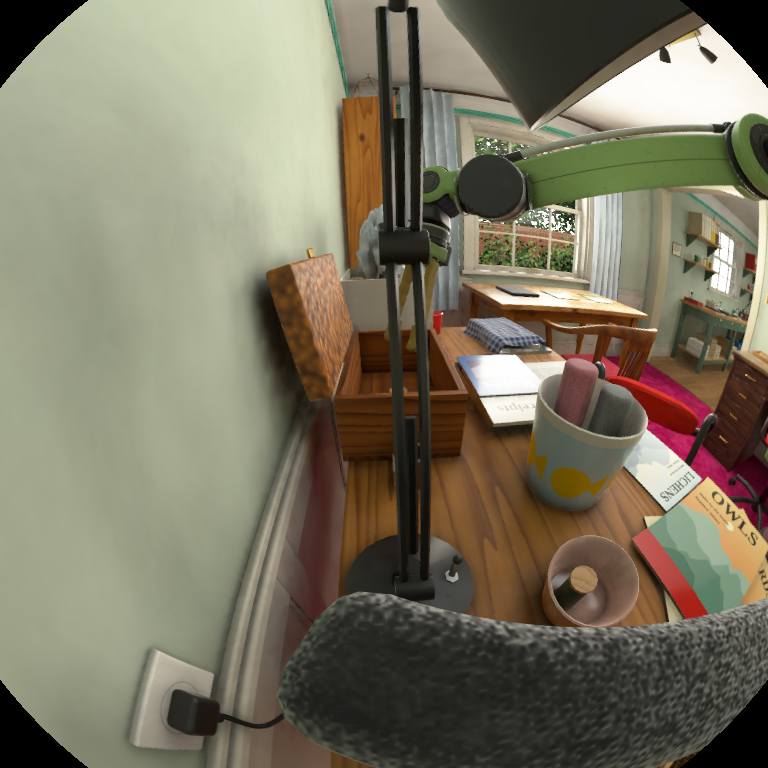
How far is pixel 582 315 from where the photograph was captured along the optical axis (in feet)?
5.547

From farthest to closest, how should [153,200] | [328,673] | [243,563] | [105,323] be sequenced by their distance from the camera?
[243,563], [153,200], [105,323], [328,673]

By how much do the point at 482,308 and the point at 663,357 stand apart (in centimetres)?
300.7

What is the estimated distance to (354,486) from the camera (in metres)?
0.431

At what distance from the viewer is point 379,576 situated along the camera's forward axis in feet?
0.888

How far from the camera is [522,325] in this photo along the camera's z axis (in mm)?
2613

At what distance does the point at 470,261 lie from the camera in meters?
2.313

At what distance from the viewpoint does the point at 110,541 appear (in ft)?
0.328

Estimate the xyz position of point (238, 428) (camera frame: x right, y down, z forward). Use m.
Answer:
(-0.165, 0.051, 0.301)

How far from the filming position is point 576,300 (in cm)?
181.5

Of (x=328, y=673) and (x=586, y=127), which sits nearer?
(x=328, y=673)

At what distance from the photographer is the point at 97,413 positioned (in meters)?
0.110

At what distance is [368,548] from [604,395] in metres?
0.360

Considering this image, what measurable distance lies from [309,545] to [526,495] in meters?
0.409

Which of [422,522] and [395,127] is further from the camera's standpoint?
[422,522]

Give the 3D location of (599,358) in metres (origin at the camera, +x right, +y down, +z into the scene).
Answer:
(1.111, -0.132, 1.219)

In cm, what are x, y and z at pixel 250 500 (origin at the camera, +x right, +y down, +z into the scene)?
(-16.1, 14.0, 30.8)

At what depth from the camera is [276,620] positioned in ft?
0.890

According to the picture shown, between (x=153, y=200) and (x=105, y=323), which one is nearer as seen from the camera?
(x=105, y=323)

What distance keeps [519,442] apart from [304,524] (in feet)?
1.413

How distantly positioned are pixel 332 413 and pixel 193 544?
0.687 m

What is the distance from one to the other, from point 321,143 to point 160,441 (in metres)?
1.026

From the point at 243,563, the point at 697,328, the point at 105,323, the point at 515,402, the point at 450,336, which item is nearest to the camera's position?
the point at 105,323
